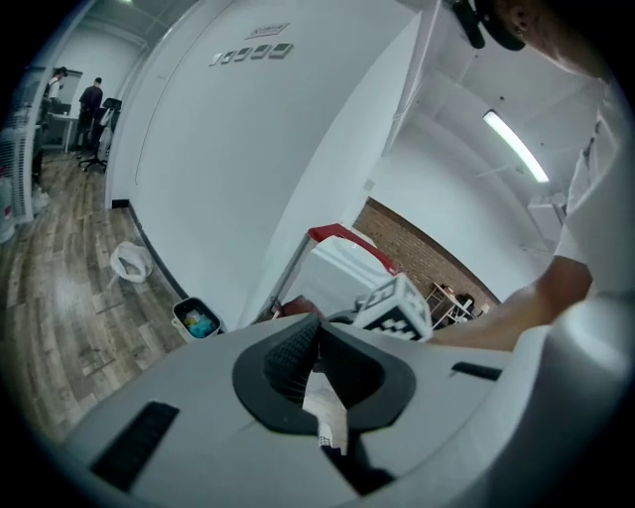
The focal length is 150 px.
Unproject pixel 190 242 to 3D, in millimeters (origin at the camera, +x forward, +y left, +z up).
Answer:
(622, 640, 43)

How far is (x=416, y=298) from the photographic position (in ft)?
0.524

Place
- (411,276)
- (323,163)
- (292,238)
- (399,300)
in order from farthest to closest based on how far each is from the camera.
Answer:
(411,276)
(292,238)
(323,163)
(399,300)

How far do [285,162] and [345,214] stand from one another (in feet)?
6.015

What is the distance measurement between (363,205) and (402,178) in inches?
34.69

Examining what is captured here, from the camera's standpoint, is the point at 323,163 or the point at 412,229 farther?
the point at 412,229

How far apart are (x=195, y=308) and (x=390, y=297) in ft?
3.125

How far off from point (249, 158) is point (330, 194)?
1.695ft

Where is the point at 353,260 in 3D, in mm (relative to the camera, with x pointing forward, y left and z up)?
(358, -87, -23)

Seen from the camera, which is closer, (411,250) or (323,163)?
(323,163)

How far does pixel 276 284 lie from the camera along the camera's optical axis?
2.963 feet

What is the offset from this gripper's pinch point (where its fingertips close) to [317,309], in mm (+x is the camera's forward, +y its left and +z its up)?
(124, 9, -41)

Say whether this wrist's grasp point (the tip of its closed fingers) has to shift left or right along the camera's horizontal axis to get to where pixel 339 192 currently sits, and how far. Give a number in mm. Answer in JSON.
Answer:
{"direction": "right", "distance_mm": 150}

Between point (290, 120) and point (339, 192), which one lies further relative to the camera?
point (339, 192)

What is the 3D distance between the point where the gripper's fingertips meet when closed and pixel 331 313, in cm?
25.0

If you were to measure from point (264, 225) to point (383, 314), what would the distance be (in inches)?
17.80

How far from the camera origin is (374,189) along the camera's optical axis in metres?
2.509

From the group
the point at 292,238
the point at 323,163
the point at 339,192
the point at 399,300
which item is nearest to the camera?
the point at 399,300

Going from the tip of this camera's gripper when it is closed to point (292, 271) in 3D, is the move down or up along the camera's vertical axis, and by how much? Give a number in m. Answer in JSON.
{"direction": "down", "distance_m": 0.086}

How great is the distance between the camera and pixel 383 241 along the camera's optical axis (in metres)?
2.772

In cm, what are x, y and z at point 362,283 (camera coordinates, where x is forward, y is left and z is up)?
(30.7, -9.5, -6.9)

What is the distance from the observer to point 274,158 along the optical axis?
0.429m

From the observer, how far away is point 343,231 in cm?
152.6

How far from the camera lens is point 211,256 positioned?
0.592 meters

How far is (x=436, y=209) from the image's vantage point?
2274 millimetres

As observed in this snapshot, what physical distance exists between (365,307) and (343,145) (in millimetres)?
636

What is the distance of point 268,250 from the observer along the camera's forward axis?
1.690 ft
